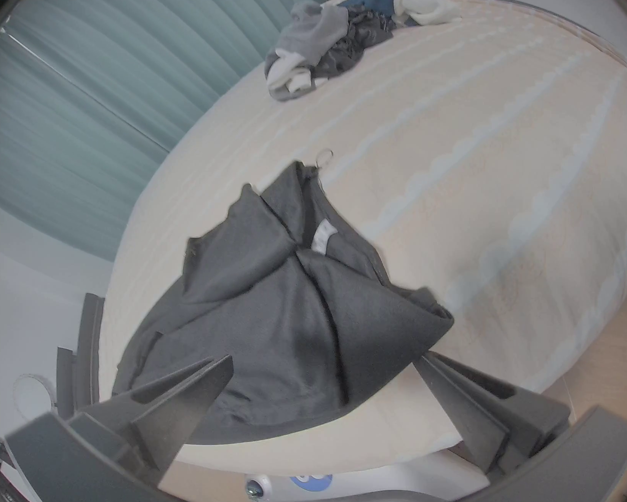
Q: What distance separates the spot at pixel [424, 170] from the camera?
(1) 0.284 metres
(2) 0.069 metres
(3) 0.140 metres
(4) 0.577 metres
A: (3) 0.140 metres
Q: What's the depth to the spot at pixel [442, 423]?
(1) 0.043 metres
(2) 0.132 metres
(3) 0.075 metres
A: (3) 0.075 metres
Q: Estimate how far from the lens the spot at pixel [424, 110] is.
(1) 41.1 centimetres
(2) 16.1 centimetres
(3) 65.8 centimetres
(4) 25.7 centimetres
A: (2) 16.1 centimetres
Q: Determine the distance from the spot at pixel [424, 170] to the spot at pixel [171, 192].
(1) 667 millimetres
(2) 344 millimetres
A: (1) 667 millimetres
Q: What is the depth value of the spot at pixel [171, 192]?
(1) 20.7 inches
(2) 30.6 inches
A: (1) 20.7 inches
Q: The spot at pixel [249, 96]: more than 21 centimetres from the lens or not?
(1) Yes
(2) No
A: (1) Yes
